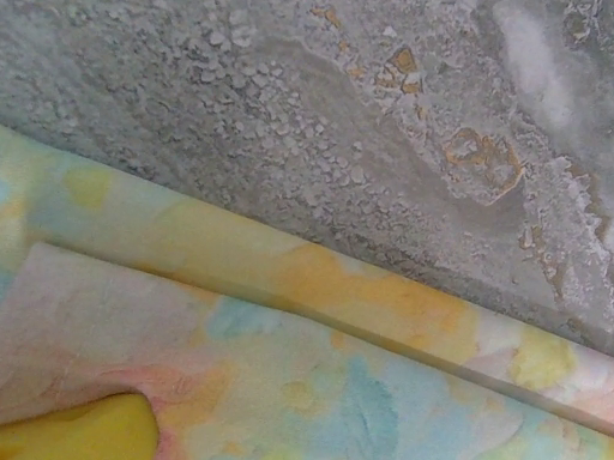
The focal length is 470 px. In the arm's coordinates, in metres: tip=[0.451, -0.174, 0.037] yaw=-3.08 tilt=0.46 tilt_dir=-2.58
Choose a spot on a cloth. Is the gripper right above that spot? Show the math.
Cloth: at (299, 427)
Going straight down, the gripper lands at: (362, 392)
Error right in the picture ~ -0.014 m
Error up in the picture ~ -0.005 m
Picture right, in the arm's axes = (cos(yaw), sin(yaw)) = (cos(-3.08), sin(-3.08)) = (-0.998, -0.062)
Picture up, in the arm's axes = (-sin(yaw), cos(yaw)) = (0.062, -0.998)
Move = error right * picture right + error up * picture up = -0.014 * (-0.998, -0.062) + (-0.005) * (0.062, -0.998) = (0.014, 0.006) m
New position = tip + move = (0.451, -0.174) + (0.014, 0.006) = (0.465, -0.168) m
Length of the move = sqrt(0.014**2 + 0.006**2) = 0.015 m
Lined up (within 0.02 m)? 0.015 < 0.02, so yes
